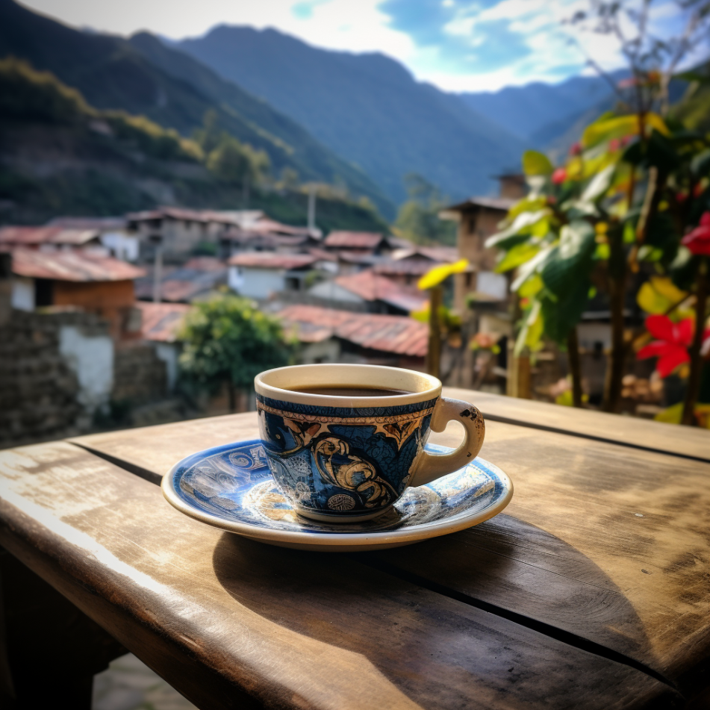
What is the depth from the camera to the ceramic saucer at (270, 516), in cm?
45.2
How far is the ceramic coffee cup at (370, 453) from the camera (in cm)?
42.7
